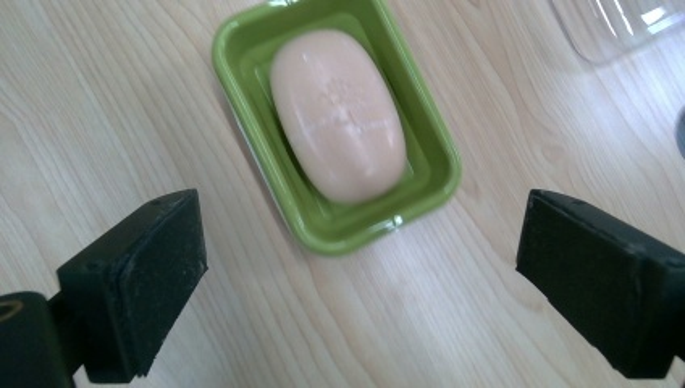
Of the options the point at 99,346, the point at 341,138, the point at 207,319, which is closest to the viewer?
the point at 99,346

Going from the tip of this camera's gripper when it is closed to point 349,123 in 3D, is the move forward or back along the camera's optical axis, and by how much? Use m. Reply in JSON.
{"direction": "forward", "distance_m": 0.057}

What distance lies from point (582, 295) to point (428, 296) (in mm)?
139

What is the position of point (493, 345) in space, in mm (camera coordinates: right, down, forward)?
(90, 90, 207)

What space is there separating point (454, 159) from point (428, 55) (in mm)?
78

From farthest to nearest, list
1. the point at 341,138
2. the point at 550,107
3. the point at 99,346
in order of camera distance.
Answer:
1. the point at 550,107
2. the point at 341,138
3. the point at 99,346

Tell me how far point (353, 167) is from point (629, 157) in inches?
7.40

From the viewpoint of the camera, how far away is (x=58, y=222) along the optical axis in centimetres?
19.1

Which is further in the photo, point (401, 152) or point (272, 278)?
point (272, 278)

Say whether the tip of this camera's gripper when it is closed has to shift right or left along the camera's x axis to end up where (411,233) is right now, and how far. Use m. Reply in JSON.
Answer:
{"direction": "right", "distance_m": 0.032}

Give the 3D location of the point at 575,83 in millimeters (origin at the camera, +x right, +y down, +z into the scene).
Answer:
(151, -71, 225)

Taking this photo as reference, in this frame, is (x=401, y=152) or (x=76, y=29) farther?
(x=76, y=29)

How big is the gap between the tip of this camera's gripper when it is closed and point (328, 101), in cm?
7.8

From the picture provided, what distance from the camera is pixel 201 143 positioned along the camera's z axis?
0.201 meters

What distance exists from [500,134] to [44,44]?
0.895 ft

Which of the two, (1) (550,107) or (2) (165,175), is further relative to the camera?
(1) (550,107)

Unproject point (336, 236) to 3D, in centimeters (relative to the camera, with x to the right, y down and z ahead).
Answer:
(-0.3, 2.2, 18.1)

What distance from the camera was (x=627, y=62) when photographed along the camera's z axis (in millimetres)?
229

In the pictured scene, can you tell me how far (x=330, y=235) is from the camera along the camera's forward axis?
18.4cm

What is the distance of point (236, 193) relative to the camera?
0.200 meters

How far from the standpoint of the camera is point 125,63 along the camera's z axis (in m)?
0.201

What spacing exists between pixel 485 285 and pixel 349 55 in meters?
0.152

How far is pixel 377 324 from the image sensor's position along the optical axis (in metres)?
0.202

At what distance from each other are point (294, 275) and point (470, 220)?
0.110 m

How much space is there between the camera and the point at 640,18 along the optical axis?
0.232 meters

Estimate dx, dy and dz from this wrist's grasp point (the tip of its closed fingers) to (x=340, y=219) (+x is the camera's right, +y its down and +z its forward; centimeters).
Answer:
(-1.0, 0.8, 8.4)

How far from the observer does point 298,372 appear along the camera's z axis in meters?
0.196
